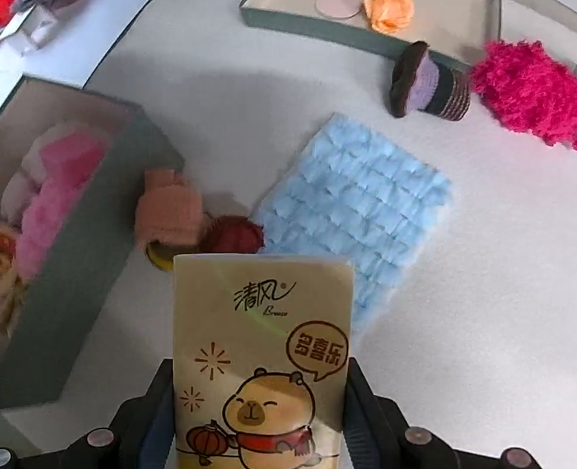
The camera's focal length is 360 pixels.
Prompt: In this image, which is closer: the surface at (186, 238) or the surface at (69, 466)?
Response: The surface at (69, 466).

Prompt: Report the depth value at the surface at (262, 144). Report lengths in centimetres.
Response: About 33.2 cm.

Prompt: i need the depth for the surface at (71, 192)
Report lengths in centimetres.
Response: About 27.2 cm.

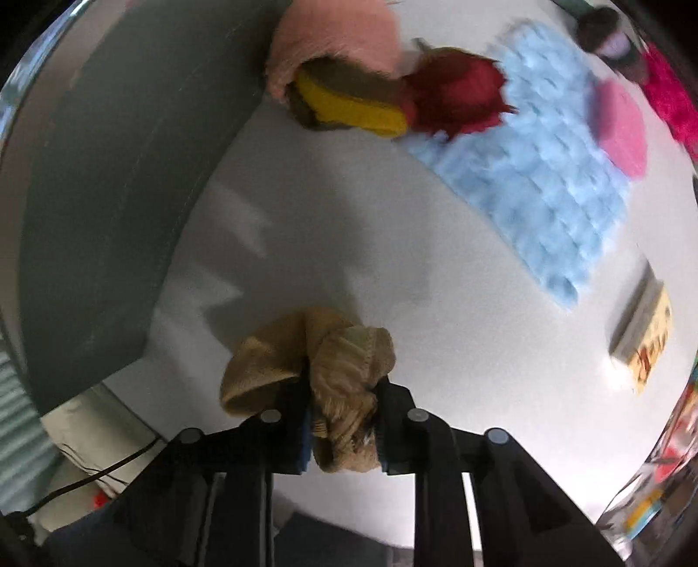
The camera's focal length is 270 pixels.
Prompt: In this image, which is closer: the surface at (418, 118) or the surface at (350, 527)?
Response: The surface at (418, 118).

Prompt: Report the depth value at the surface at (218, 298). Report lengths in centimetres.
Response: About 12.5 cm.

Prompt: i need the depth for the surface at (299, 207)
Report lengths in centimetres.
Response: About 11.3 cm.

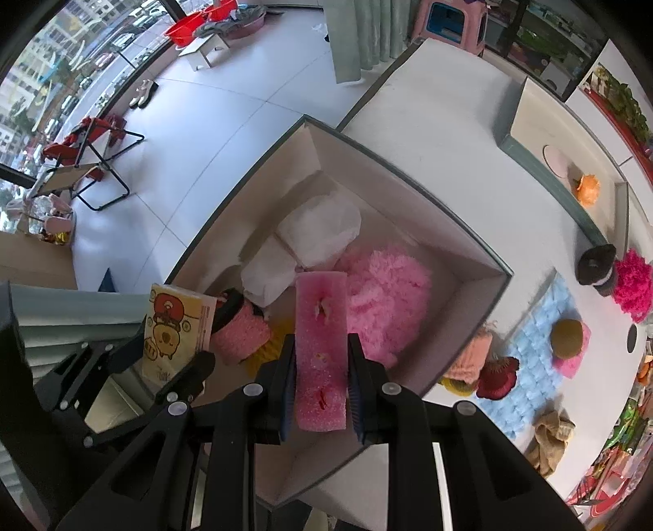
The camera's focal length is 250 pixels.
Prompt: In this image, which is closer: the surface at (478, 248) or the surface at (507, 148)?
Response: The surface at (478, 248).

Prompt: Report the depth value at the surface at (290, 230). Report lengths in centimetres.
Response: About 21.4 cm.

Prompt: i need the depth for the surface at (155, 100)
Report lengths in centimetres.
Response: About 111.3 cm.

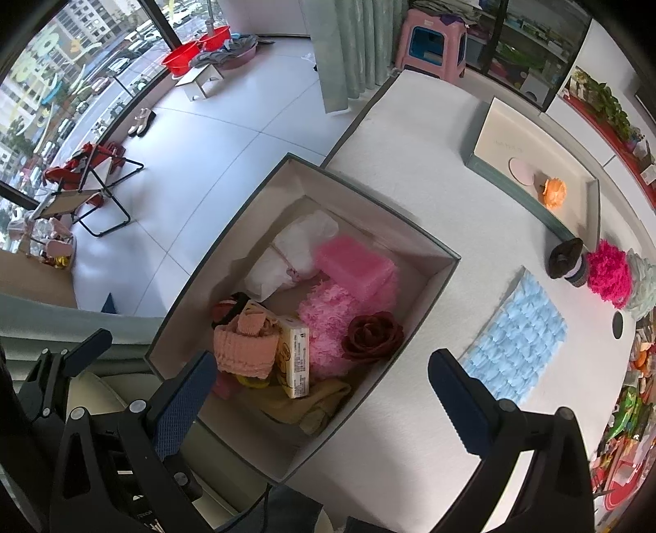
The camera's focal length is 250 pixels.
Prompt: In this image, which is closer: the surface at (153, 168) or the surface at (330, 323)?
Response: The surface at (330, 323).

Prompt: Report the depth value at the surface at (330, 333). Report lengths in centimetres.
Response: About 23.0 cm.

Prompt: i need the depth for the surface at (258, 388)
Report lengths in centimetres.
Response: About 24.7 cm.

